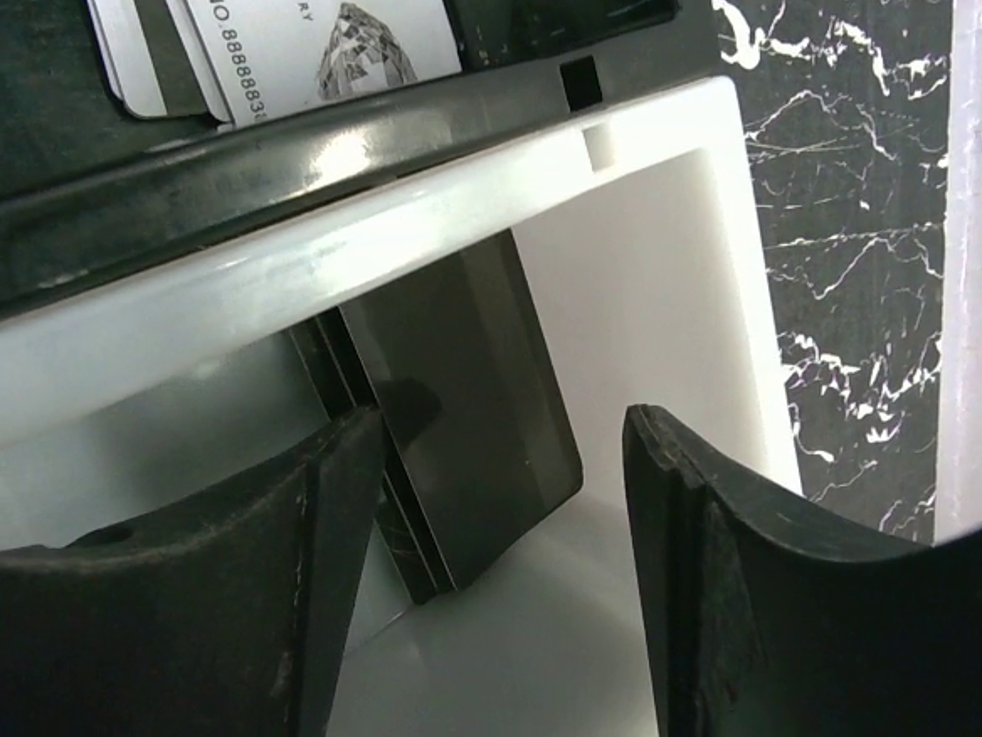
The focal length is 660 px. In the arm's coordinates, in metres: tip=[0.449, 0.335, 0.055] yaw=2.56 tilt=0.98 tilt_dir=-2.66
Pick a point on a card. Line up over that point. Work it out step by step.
Card: pixel (311, 17)
Going straight down, the gripper lands at: (448, 400)
Gap right in the picture ~ -0.037 m
Gap up in the picture ~ 0.082 m
Picture right, in the arm's axes = (cos(yaw), sin(yaw)) = (cos(2.56), sin(2.56)) = (-0.836, 0.549)
Picture up, in the arm's axes = (-sin(yaw), cos(yaw)) = (-0.549, -0.836)
Move = gap right * picture right + gap up * picture up = -0.037 * (-0.836, 0.549) + 0.082 * (-0.549, -0.836) = (-0.014, -0.089) m
Goal = tip + move = (0.449, 0.335) + (-0.014, -0.089) = (0.435, 0.246) m
Distance to move = sqrt((-0.014)**2 + (-0.089)**2) = 0.090 m
Lined up to begin with (within 0.02 m)? 0.090 >= 0.02, so no
